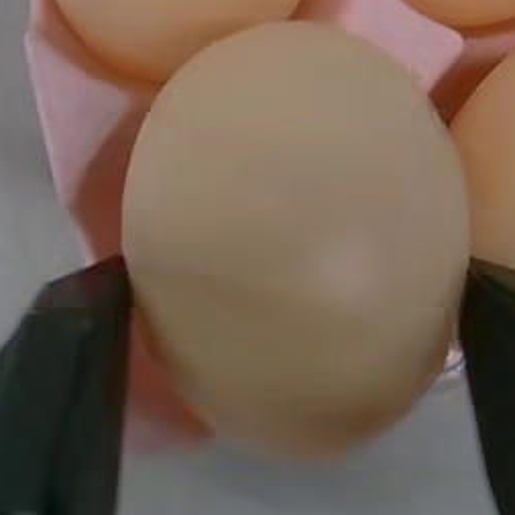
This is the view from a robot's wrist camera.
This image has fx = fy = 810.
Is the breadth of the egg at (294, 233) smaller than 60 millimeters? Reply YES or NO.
YES.
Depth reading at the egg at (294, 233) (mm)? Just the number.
82
